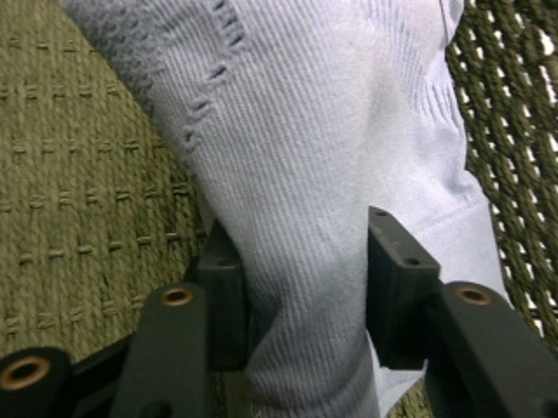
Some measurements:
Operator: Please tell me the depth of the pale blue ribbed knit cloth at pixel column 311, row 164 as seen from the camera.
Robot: About 74 mm
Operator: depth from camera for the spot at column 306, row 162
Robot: About 74 mm
